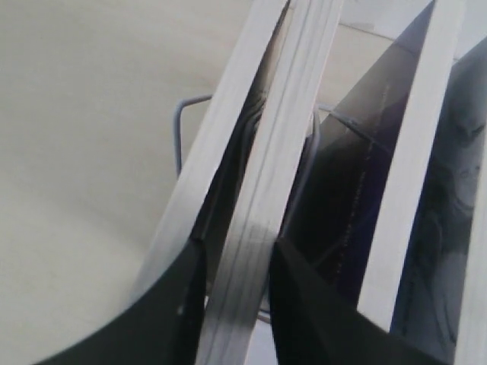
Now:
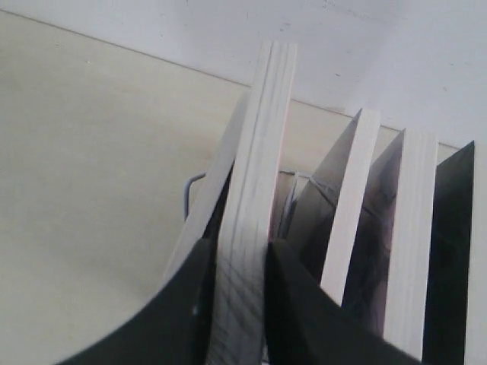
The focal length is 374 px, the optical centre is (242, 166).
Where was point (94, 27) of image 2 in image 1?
out of view
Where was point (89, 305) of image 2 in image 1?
[72, 253]
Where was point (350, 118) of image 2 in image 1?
[377, 36]
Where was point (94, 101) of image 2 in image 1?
[66, 15]
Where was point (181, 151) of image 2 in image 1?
[172, 77]
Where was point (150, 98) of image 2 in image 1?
[133, 11]
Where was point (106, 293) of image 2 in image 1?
[90, 241]
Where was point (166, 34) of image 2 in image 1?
out of view
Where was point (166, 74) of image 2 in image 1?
out of view
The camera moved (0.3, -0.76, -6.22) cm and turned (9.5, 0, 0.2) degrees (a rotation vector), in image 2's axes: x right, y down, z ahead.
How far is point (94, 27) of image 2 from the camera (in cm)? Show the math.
Match in image 1: out of view, so can't triangulate
Depth by eye ≈ 49.4 cm
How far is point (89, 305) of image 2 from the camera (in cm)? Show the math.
Match in image 1: (72, 253)
Lens distortion: small
Corrected for the turn = (72, 253) rotated by (-9.5, 0, -0.2) degrees = (63, 322)
Shift in x = 63 - 89 = -26 px
Pixels from centre = 63 - 242 = -179 px
Depth = (focal length × move right - pixels from centre × move ahead) / shift = (374 × 0.3 - (-179) × (-6.22)) / (-26) = (112.2 - 1113.38) / (-26) = -1001.18 / (-26) = 38.5 cm
